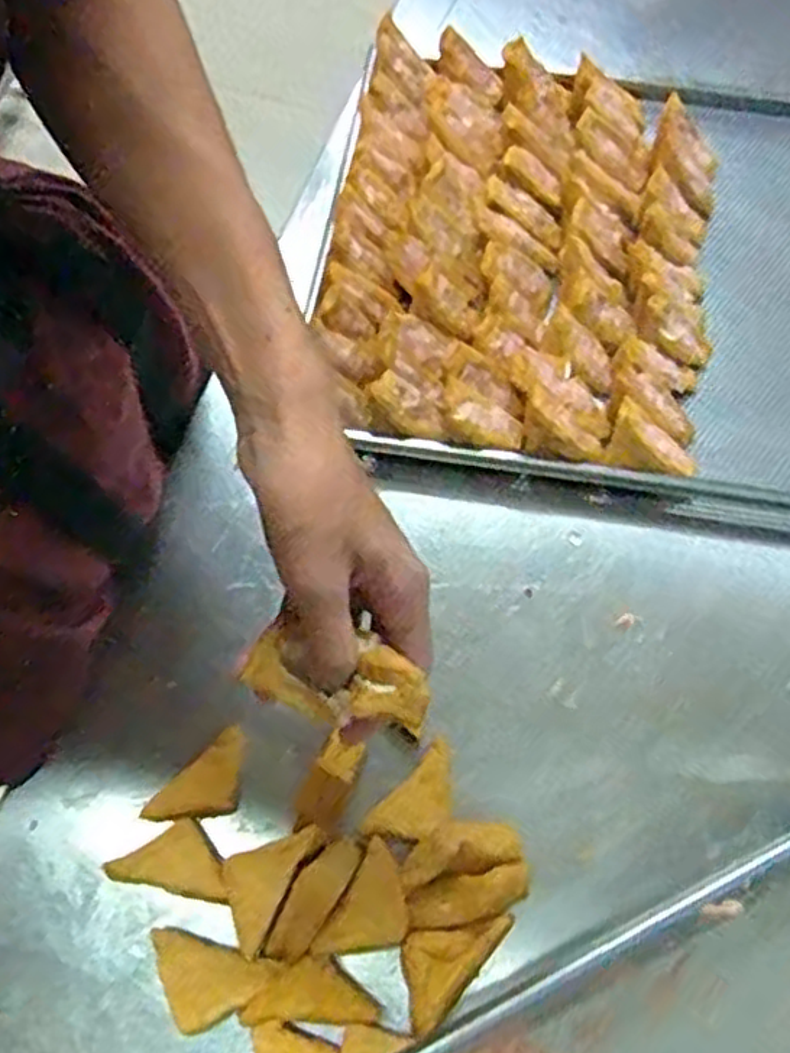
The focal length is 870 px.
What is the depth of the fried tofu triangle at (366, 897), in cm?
52.4
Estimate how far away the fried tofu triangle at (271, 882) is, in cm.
52.2
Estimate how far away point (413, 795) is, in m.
0.53
